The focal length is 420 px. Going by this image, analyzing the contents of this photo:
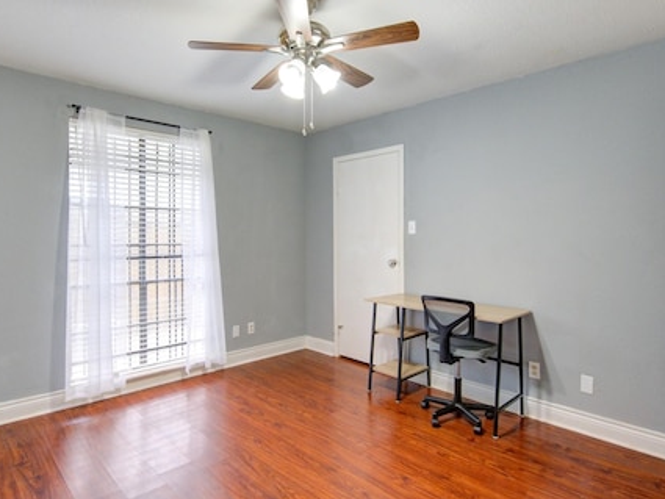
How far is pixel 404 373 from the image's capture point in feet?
11.9

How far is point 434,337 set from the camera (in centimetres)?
311

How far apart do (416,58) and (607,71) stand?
4.04ft

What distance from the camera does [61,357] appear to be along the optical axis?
3081mm

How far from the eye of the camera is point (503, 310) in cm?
319

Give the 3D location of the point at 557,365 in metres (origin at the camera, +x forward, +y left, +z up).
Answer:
(3.07, -1.56, -0.80)

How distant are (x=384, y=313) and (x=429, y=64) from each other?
2291 mm

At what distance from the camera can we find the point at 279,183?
4.58 m

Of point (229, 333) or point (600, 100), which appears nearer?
point (600, 100)

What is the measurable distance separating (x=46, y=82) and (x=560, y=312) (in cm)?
410

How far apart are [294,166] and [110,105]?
80.1 inches

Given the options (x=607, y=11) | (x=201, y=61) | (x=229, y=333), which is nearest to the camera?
(x=607, y=11)

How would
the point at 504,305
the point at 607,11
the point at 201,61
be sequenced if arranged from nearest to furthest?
1. the point at 607,11
2. the point at 201,61
3. the point at 504,305

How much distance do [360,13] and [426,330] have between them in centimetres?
242

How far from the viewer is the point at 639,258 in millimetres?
2753

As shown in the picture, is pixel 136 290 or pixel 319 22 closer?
pixel 319 22

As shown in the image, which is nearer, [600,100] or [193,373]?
[600,100]

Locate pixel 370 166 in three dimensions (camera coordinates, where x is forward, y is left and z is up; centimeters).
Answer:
(421, -36, 84)

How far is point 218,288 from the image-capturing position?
390 centimetres

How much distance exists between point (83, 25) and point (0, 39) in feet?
2.01

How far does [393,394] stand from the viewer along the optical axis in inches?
140

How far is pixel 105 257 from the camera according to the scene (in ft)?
10.3

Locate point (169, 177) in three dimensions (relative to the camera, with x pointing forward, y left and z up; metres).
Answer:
(3.65, 1.48, 0.65)
